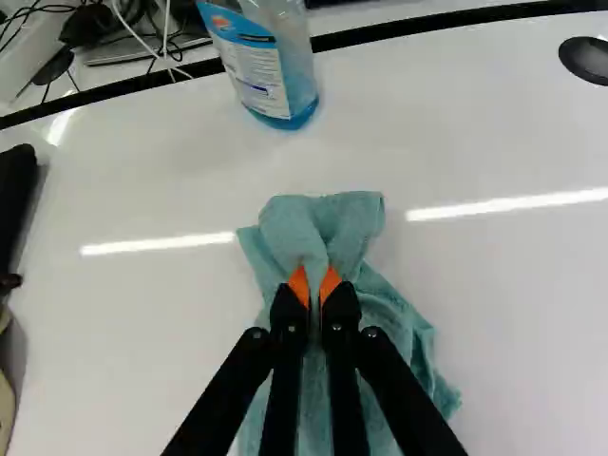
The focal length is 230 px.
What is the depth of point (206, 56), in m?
0.344
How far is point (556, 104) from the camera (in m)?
0.247
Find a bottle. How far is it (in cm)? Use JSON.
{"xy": [260, 37], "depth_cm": 18.5}
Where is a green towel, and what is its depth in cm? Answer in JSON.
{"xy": [292, 230], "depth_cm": 16.4}
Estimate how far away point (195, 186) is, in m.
0.273
